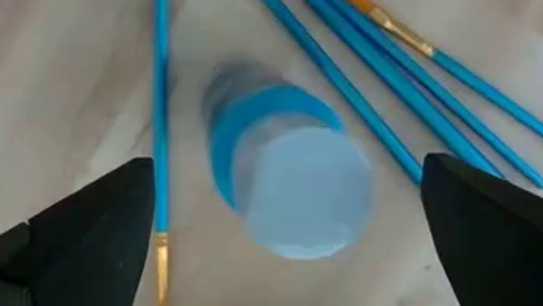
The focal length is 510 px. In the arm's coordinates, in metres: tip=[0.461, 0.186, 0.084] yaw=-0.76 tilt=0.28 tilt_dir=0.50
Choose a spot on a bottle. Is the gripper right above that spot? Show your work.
Bottle: at (292, 171)
Going straight down, the gripper lands at: (302, 182)
Gap right in the picture ≈ -0.005 m
Gap up in the picture ≈ 0.006 m
Picture right, in the arm's axes = (cos(yaw), sin(yaw)) = (cos(-0.76), sin(-0.76)) = (0.725, -0.689)
Picture up, in the arm's axes = (-sin(yaw), cos(yaw)) = (0.689, 0.725)
Move = gap right × picture right + gap up × picture up = -0.005 × (0.725, -0.689) + 0.006 × (0.689, 0.725) = (0.001, 0.008) m
Goal = tip + move = (0.461, 0.186) + (0.001, 0.008) = (0.462, 0.194) m
Distance to move = √(0.001² + 0.008²) = 0.008 m
Lined up (within 0.02 m)? 0.008 < 0.02, so yes
